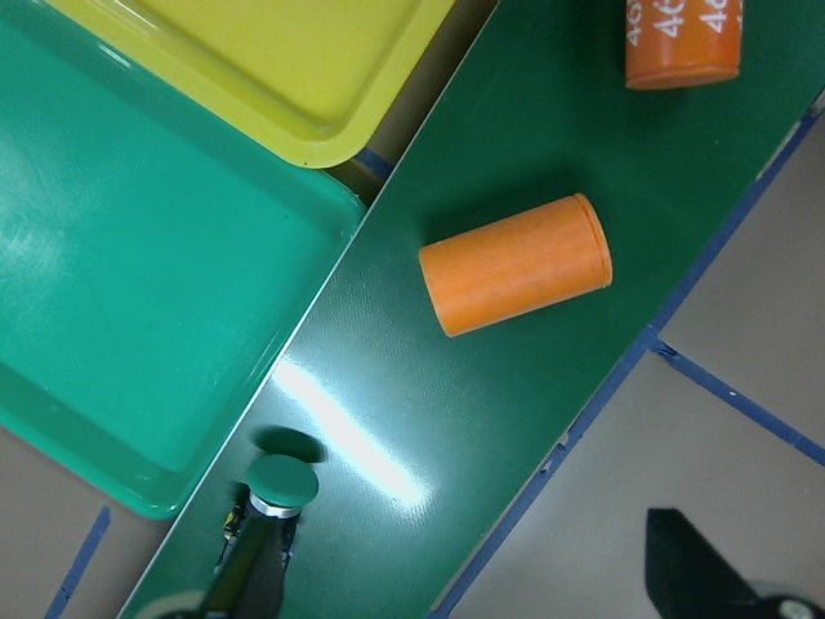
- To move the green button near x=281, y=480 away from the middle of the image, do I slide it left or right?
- Left.
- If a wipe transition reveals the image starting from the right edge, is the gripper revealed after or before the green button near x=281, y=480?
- Before.
